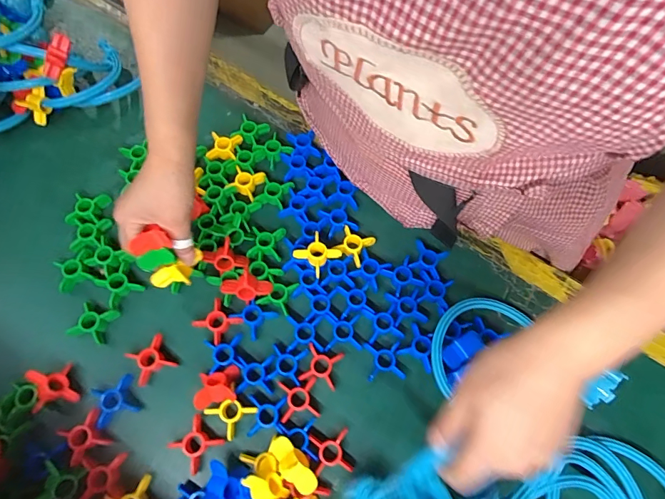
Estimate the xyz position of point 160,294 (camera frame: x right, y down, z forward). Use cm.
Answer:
(-20.4, 5.3, 47.6)

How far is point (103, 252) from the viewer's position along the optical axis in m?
0.473

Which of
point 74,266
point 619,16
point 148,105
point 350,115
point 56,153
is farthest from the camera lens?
point 56,153

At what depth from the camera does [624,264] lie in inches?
9.60

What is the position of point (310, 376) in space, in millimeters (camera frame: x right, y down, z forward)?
(-24, 138, 434)

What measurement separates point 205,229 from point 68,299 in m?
0.173

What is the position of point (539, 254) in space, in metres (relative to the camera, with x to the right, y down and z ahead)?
(0.265, 0.006, 0.513)

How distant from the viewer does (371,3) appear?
176 mm

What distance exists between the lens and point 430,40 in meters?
0.173

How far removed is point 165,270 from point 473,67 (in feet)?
1.144

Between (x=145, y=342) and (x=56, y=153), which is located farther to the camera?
(x=56, y=153)

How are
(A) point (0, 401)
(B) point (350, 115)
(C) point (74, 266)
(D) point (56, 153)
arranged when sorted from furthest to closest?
(D) point (56, 153) → (C) point (74, 266) → (A) point (0, 401) → (B) point (350, 115)

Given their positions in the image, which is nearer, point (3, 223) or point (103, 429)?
point (103, 429)

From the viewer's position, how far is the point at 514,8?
5.69 inches

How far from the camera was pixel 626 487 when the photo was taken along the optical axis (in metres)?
0.412

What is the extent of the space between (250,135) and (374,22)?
0.385m

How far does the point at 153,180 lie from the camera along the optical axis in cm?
37.0

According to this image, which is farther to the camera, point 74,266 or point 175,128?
point 74,266

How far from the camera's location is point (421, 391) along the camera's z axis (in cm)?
45.0

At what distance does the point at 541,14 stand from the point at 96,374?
0.489m

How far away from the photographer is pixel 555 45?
0.482 ft

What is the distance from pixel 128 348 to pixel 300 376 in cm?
19.5

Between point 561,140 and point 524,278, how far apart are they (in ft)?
1.150
